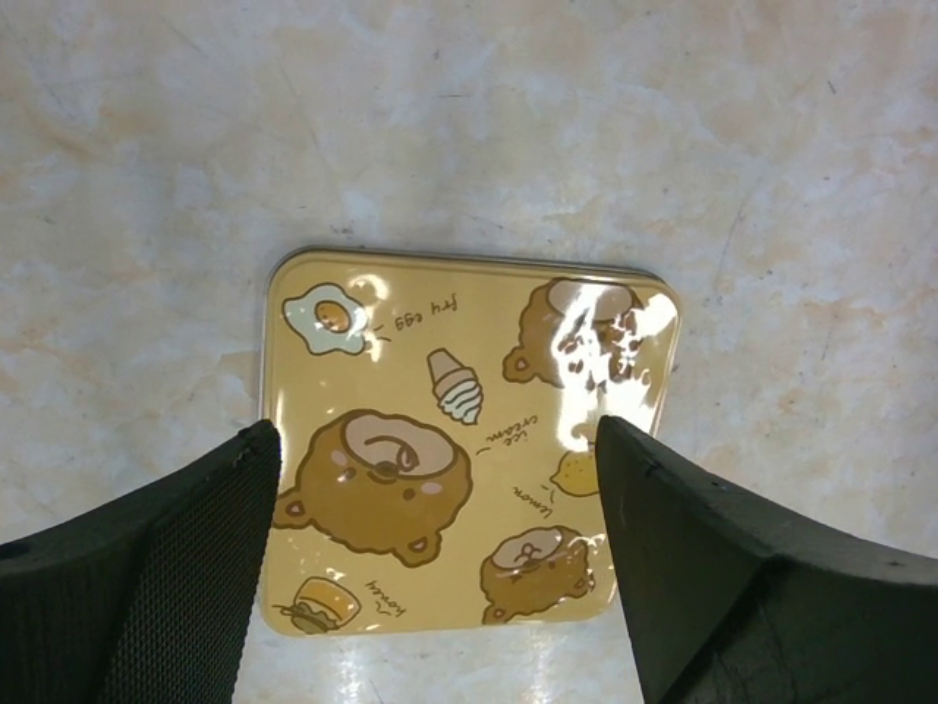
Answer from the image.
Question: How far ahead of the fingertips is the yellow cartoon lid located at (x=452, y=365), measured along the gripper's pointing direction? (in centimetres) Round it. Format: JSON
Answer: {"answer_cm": 9}

